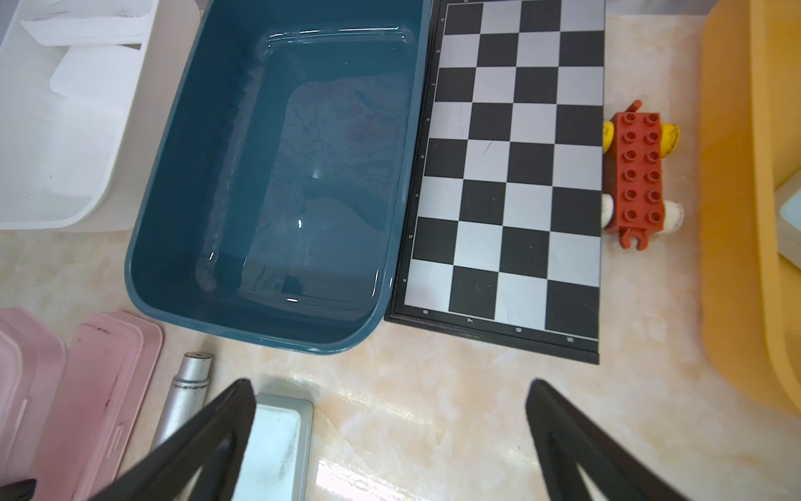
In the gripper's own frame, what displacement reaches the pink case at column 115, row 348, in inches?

11.1 left, 5.2 down and 5.7 forward

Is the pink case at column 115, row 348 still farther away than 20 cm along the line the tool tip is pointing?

Nope

